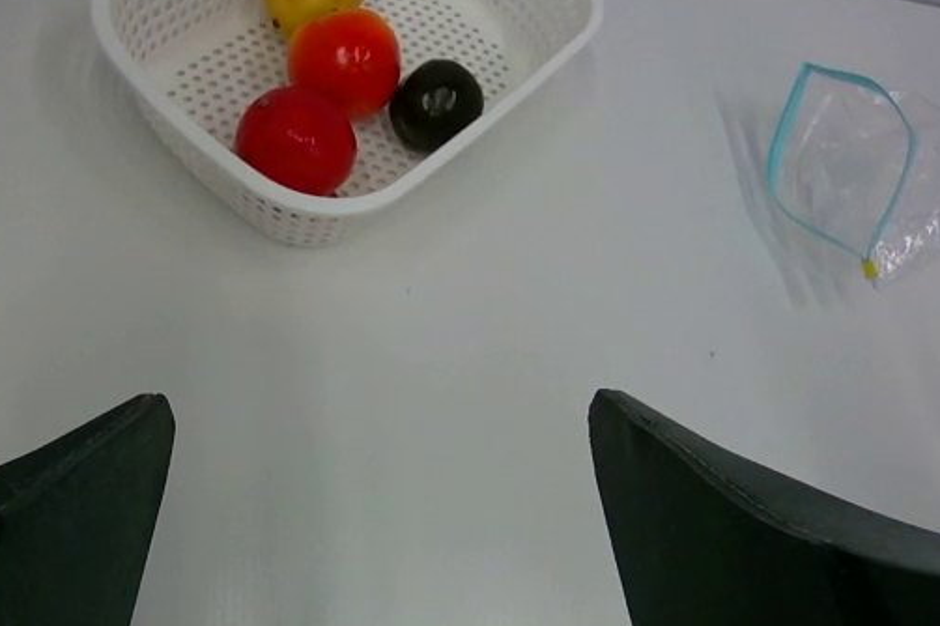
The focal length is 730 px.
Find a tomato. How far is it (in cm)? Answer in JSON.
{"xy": [346, 55], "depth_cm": 48.4}
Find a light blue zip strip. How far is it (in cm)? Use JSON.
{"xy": [810, 68], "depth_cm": 61.6}
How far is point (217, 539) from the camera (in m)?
0.404
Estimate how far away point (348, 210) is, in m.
0.414
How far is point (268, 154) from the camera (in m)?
0.445
